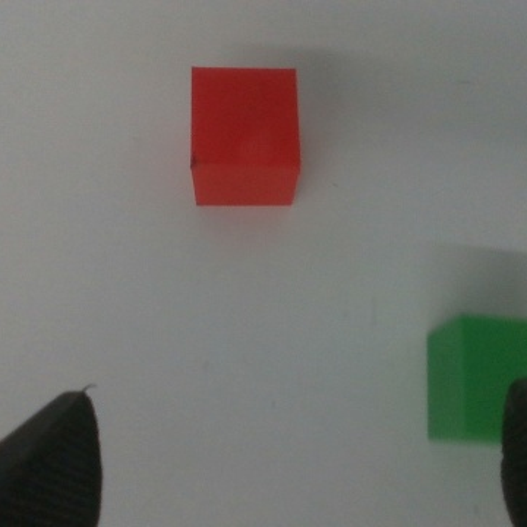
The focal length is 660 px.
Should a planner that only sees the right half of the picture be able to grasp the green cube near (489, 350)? Yes.
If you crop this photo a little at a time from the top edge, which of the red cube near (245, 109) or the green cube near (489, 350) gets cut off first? The red cube.
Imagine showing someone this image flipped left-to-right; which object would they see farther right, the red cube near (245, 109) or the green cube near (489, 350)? The red cube.
